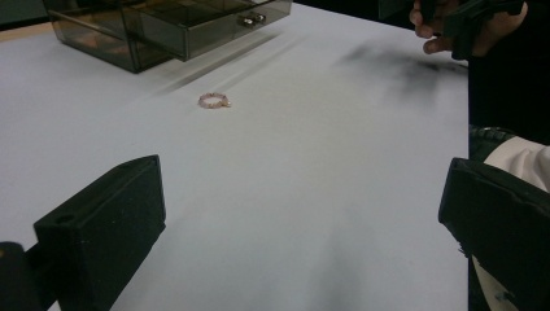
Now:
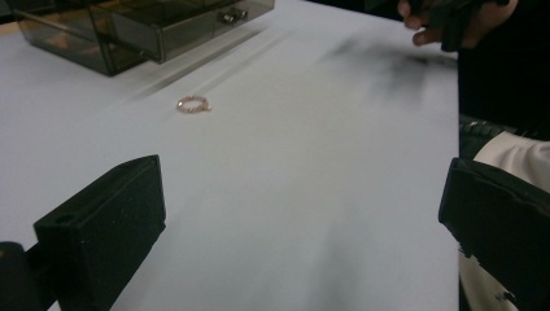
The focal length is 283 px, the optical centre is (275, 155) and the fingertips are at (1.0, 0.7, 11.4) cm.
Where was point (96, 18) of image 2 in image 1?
[127, 18]
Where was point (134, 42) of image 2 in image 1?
[160, 41]
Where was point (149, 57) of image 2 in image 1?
[174, 55]
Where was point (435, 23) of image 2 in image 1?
[449, 31]
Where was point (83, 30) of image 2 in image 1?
[114, 29]
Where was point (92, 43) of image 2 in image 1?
[121, 41]
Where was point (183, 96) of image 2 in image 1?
[204, 93]
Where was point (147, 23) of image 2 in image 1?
[174, 23]
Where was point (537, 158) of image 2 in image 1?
[548, 161]
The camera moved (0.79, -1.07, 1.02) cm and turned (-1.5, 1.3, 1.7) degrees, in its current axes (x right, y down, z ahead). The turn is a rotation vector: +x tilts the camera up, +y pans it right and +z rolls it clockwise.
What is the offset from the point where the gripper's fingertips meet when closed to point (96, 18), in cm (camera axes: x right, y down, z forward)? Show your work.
In image 1: (127, 18)
Lens distortion: small
Corrected for the turn = (127, 18) rotated by (1.5, -1.3, -1.7) degrees = (112, 12)
Disparity in x = 112 − 96 = 16 px
Pixels from centre = 112 − 275 = -163 px
Depth = (focal length × move right − pixels from centre × move ahead) / disparity = (283 × 0.79 − (-163) × 1.02) / 16 = (223.57 − (-166.26)) / 16 = 389.83 / 16 = 24.4 cm
Right of the camera ≈ -15.6 cm
Down from the camera ≈ -12.0 cm
From the fingertips = (right, down, depth) − fingertips = (-15.6, -12.0, 24.4) − (1.0, 0.7, 11.4) = (-16.6, -12.7, 13.0) cm
Between the fingers? no
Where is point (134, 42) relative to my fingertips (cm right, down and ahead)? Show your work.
In image 1: (160, 41)
Lens distortion: small
Corrected for the turn = (160, 41) rotated by (1.5, -1.3, -1.7) degrees = (148, 35)
Disparity in x = 148 − 134 = 14 px
Pixels from centre = 148 − 275 = -127 px
Depth = (focal length × move right − pixels from centre × move ahead) / disparity = (283 × 0.79 − (-127) × 1.02) / 14 = (223.57 − (-129.54)) / 14 = 353.11 / 14 = 25.2 cm
Right of the camera ≈ -12.6 cm
Down from the camera ≈ -10.3 cm
From the fingertips = (right, down, depth) − fingertips = (-12.6, -10.3, 25.2) − (1.0, 0.7, 11.4) = (-13.6, -11.0, 13.8) cm
Between the fingers? no
